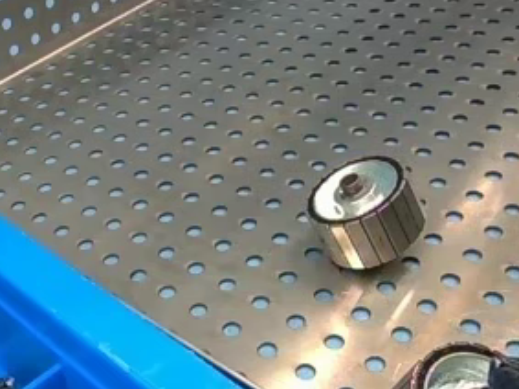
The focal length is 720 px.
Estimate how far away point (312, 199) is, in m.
0.266
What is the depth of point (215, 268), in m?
0.272
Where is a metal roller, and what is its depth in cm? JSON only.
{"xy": [364, 208], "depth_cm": 25.1}
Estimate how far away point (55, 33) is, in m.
0.433
